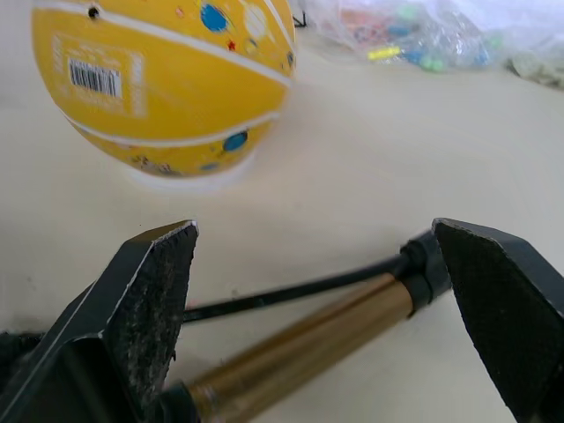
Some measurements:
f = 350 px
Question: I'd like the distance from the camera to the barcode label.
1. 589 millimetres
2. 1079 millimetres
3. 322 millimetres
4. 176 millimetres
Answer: 4

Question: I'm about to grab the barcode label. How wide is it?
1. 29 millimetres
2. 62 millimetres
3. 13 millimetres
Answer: 3

